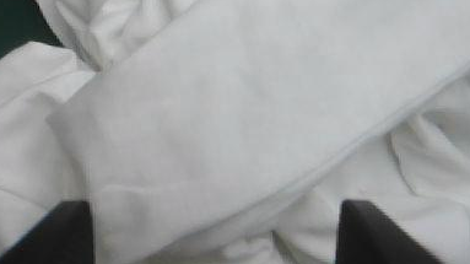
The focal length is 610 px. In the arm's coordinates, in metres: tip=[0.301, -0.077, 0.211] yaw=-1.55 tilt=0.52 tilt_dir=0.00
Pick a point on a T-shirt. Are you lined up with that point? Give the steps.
T-shirt: pixel (258, 90)
Going straight down, the gripper lands at: (219, 224)
Gap right in the picture ≈ 0.013 m
Gap up in the picture ≈ 0.038 m
Picture right, in the arm's axes = (cos(yaw), sin(yaw)) = (cos(-1.55), sin(-1.55)) = (0.021, -1.000)
Picture up, in the arm's axes = (-sin(yaw), cos(yaw)) = (1.000, 0.021)
Move = gap right × picture right + gap up × picture up = 0.013 × (0.021, -1.000) + 0.038 × (1.000, 0.021) = (0.038, -0.012) m
New position = tip + move = (0.301, -0.077) + (0.038, -0.012) = (0.339, -0.089) m
Length of the move = √(0.038² + (-0.012)²) = 0.040 m
Lined up (within 0.02 m)? 0.040 ≥ 0.02, so no
